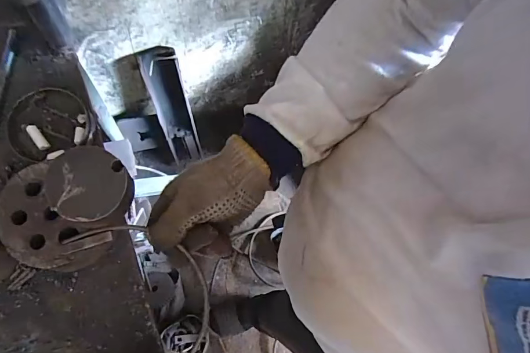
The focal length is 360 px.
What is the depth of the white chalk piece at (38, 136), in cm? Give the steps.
Edges: (28, 124), (46, 149)
True size ≈ 3.5 cm
Size in the image = √((46 - 28)² + (149 - 124)²) = 31 px
Distance = focal length × true size / size in the image = 360 × 3.5 / 31 = 40.6 cm
